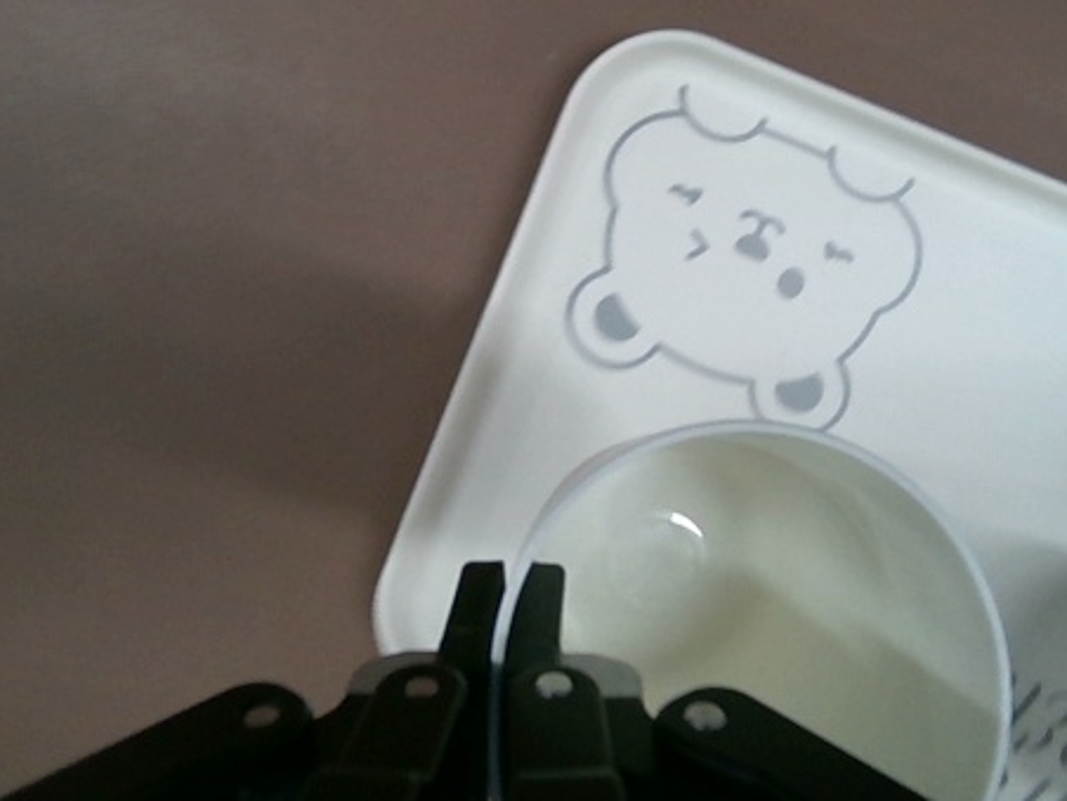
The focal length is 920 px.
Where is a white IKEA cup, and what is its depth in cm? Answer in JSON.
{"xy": [756, 558], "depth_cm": 20.0}
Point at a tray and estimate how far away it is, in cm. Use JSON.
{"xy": [744, 239], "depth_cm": 28.6}
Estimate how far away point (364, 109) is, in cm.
28.6
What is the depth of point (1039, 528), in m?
0.29
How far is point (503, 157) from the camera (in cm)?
28.6
